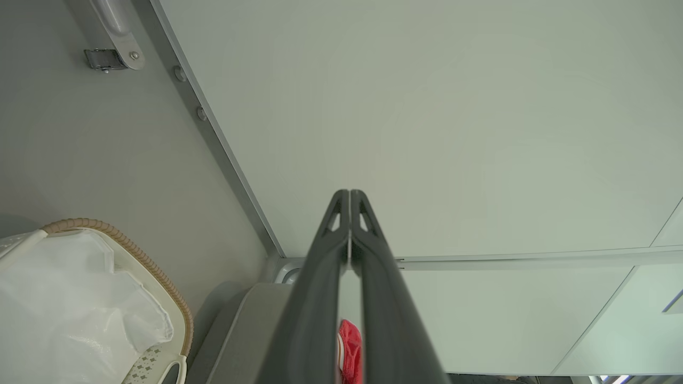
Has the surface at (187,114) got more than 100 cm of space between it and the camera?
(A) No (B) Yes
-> A
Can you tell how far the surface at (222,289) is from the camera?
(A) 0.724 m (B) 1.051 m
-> A
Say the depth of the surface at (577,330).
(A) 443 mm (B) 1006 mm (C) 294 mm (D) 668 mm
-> B
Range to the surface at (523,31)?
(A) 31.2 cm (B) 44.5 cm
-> B
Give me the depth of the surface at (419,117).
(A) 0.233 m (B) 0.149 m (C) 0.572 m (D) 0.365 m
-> C
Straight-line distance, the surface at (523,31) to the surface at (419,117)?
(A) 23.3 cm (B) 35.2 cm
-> A
